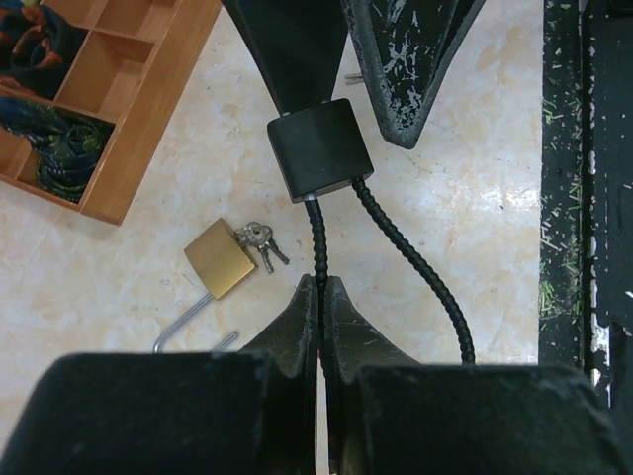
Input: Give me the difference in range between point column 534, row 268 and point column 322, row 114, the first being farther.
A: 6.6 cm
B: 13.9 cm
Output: B
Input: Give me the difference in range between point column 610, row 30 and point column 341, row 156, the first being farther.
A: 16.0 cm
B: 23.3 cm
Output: A
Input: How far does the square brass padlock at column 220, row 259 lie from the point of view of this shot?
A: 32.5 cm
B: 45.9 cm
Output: A
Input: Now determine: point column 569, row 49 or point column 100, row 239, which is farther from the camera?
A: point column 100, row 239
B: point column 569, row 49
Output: A
